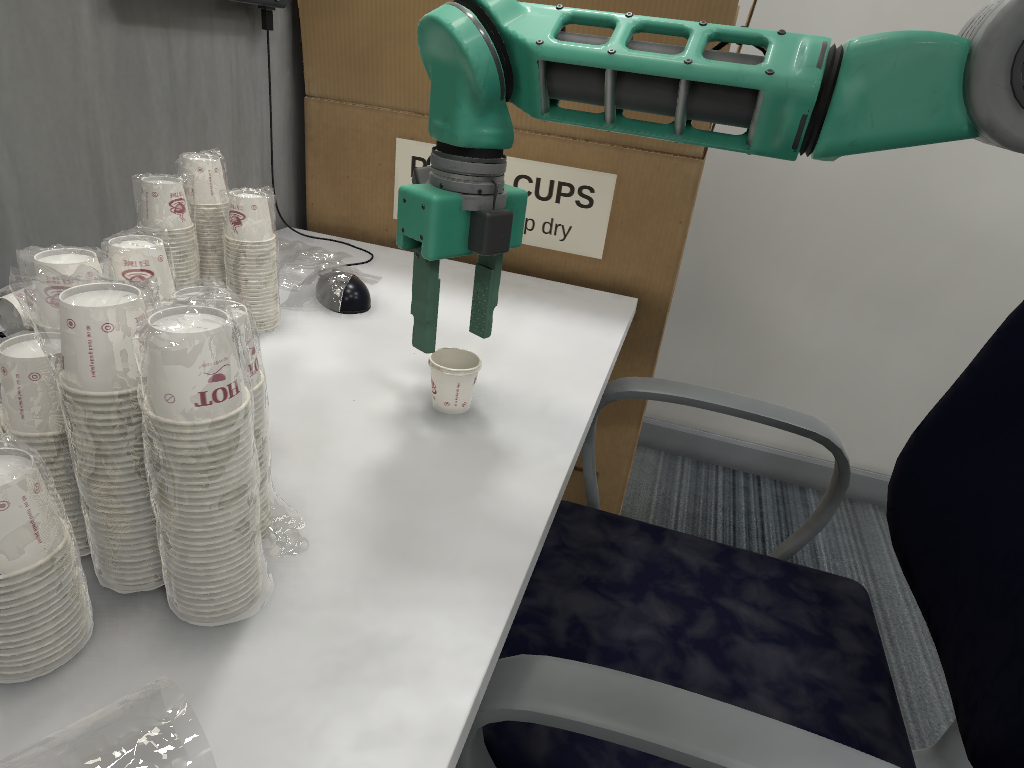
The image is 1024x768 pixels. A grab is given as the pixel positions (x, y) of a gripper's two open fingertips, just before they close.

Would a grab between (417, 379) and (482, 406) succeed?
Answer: Yes

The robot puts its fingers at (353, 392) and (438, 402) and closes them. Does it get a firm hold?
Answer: No

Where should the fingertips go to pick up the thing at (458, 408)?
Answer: [[410, 391], [493, 399]]

